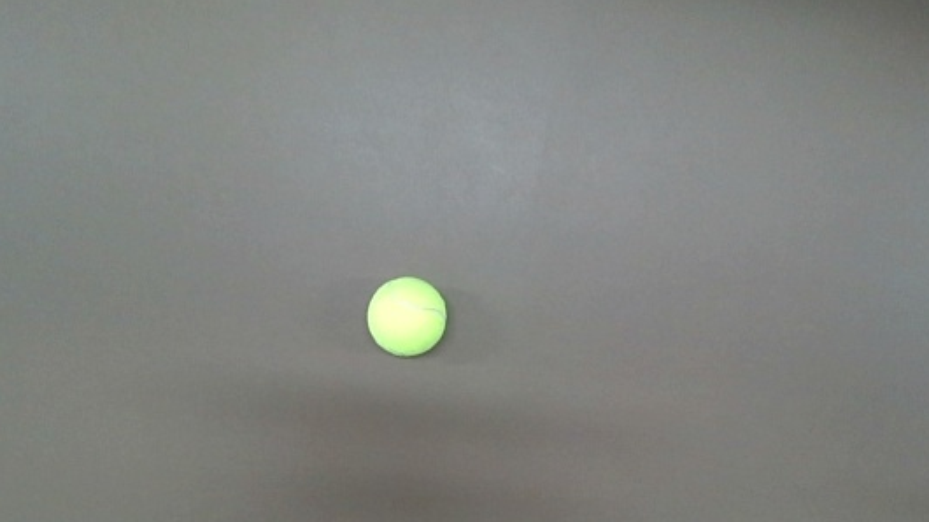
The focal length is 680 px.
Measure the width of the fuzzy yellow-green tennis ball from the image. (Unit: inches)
Roughly 2.6 inches
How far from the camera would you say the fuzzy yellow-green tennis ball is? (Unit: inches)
Roughly 21.7 inches
